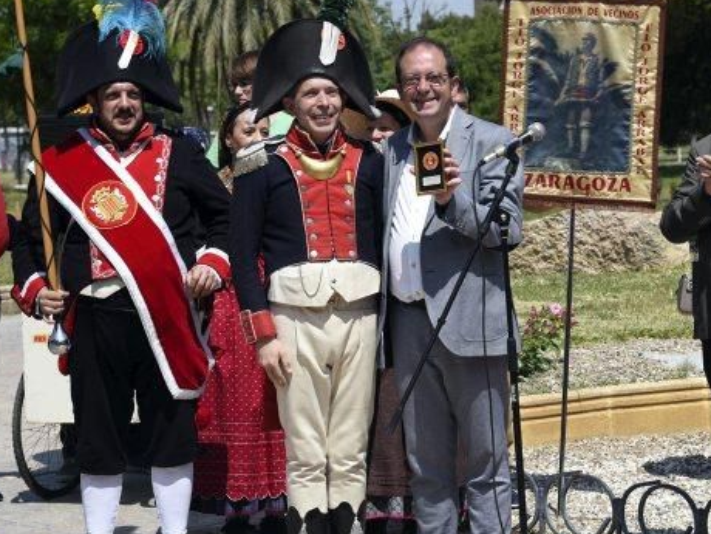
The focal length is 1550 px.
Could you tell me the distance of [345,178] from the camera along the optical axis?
5852 mm

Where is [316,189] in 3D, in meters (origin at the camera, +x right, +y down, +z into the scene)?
(-0.15, -0.29, 5.81)

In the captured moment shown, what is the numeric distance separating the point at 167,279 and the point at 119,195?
0.37 m

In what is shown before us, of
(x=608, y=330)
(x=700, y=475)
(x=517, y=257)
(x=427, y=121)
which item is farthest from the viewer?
(x=517, y=257)

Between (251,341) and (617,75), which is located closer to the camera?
(251,341)

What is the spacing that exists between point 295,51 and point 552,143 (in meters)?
1.78

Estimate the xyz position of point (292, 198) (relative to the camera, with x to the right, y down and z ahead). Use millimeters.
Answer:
(-234, -255, 5814)

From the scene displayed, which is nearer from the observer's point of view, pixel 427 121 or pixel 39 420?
pixel 427 121

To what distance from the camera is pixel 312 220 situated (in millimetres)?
5789

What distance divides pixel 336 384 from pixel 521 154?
1.17m

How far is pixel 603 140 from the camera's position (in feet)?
23.3

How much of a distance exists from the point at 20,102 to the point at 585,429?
2711cm

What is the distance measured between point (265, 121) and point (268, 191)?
1.52 m

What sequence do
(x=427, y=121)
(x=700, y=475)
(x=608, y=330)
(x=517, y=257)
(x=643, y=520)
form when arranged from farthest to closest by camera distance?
(x=517, y=257) → (x=608, y=330) → (x=700, y=475) → (x=643, y=520) → (x=427, y=121)

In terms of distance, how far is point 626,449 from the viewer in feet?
29.3

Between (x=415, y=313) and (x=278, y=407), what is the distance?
68 cm

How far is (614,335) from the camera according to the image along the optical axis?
42.8 ft

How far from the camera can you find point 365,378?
5.84 m

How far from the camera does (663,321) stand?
545 inches

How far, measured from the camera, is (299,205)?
19.0 feet

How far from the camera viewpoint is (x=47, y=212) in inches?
241

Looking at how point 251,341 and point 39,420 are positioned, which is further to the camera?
point 39,420

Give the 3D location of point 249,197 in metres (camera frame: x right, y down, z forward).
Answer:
(-0.40, -0.26, 5.85)
